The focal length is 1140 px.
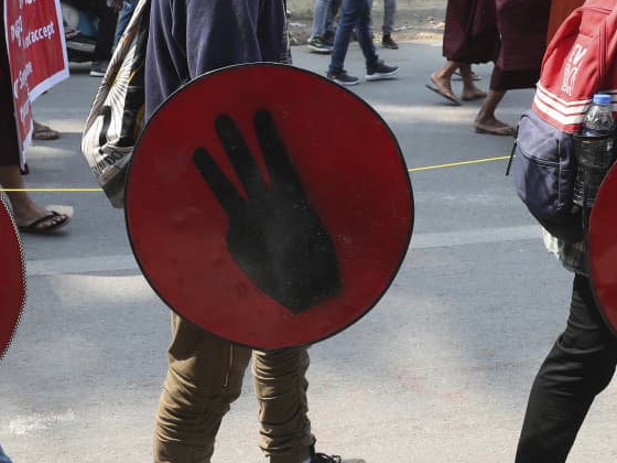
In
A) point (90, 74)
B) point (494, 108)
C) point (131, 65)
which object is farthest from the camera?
point (90, 74)

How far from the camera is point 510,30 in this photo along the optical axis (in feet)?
25.0

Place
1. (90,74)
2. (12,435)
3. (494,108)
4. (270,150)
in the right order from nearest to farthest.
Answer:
(270,150) → (12,435) → (494,108) → (90,74)

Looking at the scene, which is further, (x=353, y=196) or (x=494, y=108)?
(x=494, y=108)

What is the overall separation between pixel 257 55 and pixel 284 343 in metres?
0.61

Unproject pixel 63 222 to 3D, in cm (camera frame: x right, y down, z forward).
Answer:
(-123, -5, 574)

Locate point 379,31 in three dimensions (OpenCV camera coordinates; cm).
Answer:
(78, -218, 1235)

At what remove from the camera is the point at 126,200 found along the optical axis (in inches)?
87.8

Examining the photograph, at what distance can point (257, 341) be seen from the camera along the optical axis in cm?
232

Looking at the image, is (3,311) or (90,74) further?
(90,74)

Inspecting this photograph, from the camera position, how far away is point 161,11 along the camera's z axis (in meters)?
2.53

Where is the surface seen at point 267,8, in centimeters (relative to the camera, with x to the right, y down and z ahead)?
(-9, -50, 252)

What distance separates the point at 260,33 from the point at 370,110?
0.42 metres

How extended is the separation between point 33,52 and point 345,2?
370cm

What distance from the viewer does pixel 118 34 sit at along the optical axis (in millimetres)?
8964

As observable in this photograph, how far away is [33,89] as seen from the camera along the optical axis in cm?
592

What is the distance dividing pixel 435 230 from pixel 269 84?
11.5ft

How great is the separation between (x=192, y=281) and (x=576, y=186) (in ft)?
2.85

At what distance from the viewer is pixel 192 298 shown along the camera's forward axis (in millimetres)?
2319

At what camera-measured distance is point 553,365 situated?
2.82 m

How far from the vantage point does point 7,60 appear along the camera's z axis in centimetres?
553

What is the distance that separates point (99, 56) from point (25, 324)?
5.90 meters
